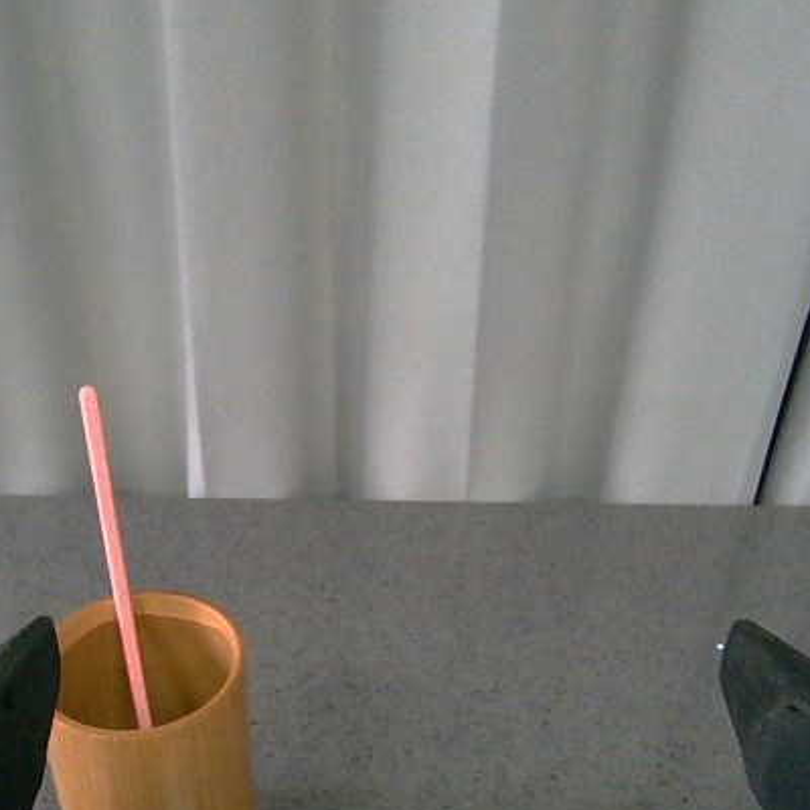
Q: Pushed sideways the long way to the frame's border, which border does the holder at <154, 794> hit, left or right?
A: right
Q: If the camera had to dodge the holder at <154, 794>, which way should it dodge, left or right?
A: right
Q: To centre the chopstick at <112, 549> in the shot, which way should the camera pan, right or left?
A: left
Q: Which direction, left or right, would you tug the chopstick at <112, 549> to get it nearer the middle of the image?
A: right
